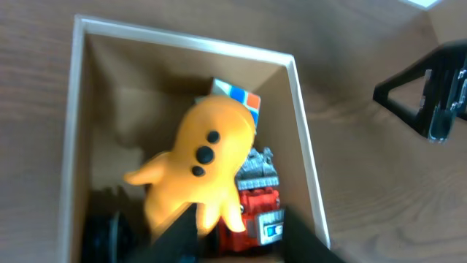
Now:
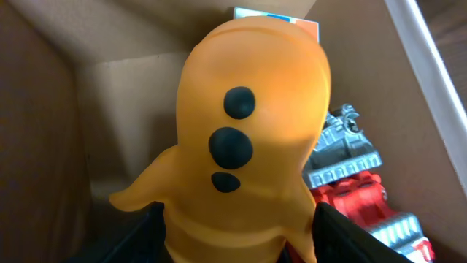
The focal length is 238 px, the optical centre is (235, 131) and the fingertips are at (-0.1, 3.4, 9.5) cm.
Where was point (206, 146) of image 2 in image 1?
[192, 152]
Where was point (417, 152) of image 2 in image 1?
[295, 180]
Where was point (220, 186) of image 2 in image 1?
[195, 173]
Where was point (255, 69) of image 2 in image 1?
[222, 124]
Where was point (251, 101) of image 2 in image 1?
[216, 137]
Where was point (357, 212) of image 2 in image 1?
[259, 206]
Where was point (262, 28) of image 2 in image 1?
[226, 106]
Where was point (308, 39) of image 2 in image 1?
[246, 114]
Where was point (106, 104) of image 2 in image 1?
[114, 115]
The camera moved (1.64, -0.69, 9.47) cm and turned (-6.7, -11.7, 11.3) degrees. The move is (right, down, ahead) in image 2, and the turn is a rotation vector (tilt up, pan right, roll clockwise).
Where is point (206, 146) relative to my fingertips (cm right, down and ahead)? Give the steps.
Same point in image 1: (192, 152)
Lens distortion: small
Without the rotation = (192, 152) rotated by (6.7, 11.7, -11.3) degrees = (243, 127)
Parallax in x = 243 - 206 = 37 px
Pixels from centre = 243 - 235 = 8 px
Depth = (focal length * move right - pixels from centre * move ahead) / parallax = (238 * 1.64 - 8 * 9.47) / 37 = (390.32 - 75.76) / 37 = 314.56 / 37 = 8.5 cm
Right of the camera = (x - centre x) * depth / focal length = (206 - 235) * 8.5 / 238 = -1.0 cm
Down from the camera = (y - centre y) * depth / focal length = (146 - 131) * 8.5 / 238 = 0.5 cm
From the fingertips = (right, down, depth) - fingertips = (-1.0, 0.5, 8.5) - (-0.1, 3.4, 9.5) = (-0.9, -2.9, -1.0) cm
Between the fingers? no
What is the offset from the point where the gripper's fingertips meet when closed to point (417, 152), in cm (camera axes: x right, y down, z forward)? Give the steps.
Same point in image 1: (295, 180)
Lens distortion: small
Without the rotation = (295, 180) rotated by (6.7, 11.7, -11.3) degrees = (355, 136)
Parallax in x = 355 - 417 = -62 px
Pixels from centre = 355 - 235 = 120 px
Depth = (focal length * move right - pixels from centre * move ahead) / parallax = (238 * 1.64 - 120 * 9.47) / (-62) = (390.32 - 1136.4) / (-62) = -746.08 / (-62) = 12.0 cm
Right of the camera = (x - centre x) * depth / focal length = (417 - 235) * 12.0 / 238 = 9.2 cm
Down from the camera = (y - centre y) * depth / focal length = (152 - 131) * 12.0 / 238 = 1.1 cm
From the fingertips = (right, down, depth) - fingertips = (9.2, 1.1, 12.0) - (-0.1, 3.4, 9.5) = (9.3, -2.3, 2.5) cm
Between the fingers? no
